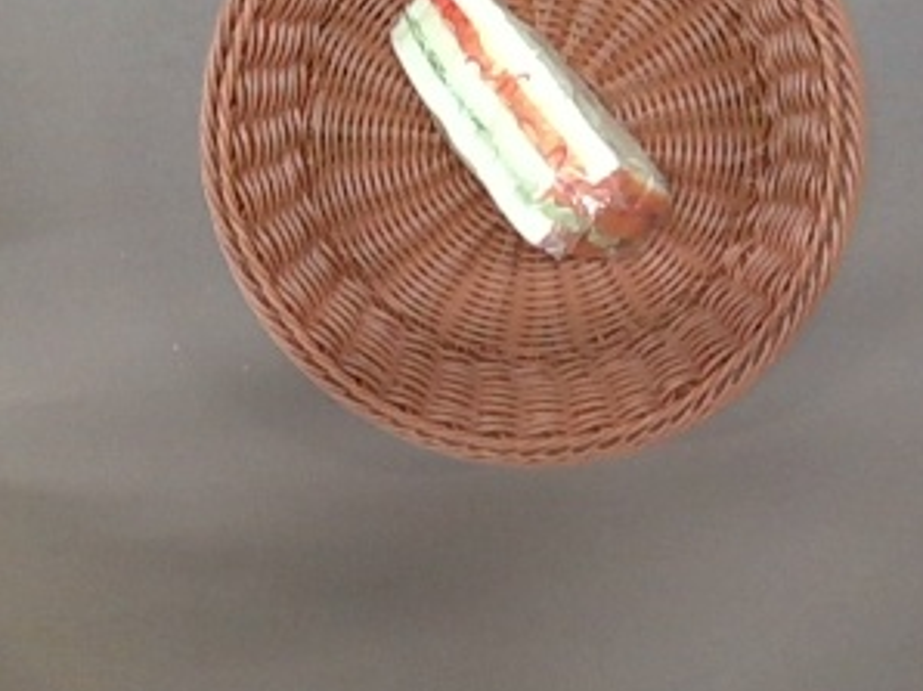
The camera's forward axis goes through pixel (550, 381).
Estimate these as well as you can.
- Tell me the coordinates of the plastic-wrapped triangular white-bread sandwich in the camera's frame of reference, where the axes are x right, y up, z backward, in centimetres.
= (0.9, 7.7, -46.0)
